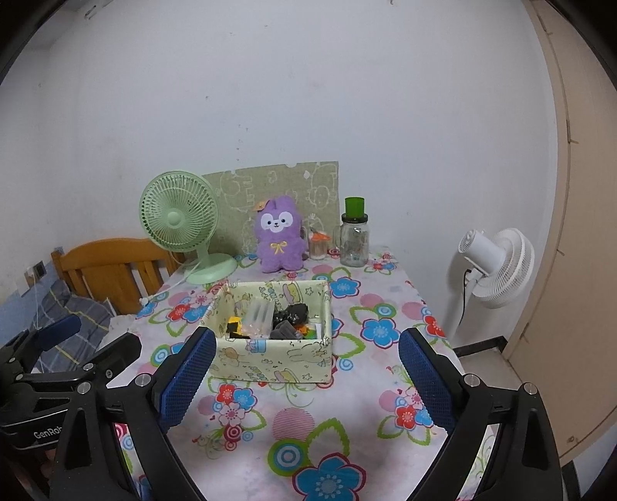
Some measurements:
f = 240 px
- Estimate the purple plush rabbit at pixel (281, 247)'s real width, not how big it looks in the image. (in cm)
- Roughly 12.4 cm.
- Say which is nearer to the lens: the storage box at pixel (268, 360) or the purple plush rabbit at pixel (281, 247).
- The storage box is nearer.
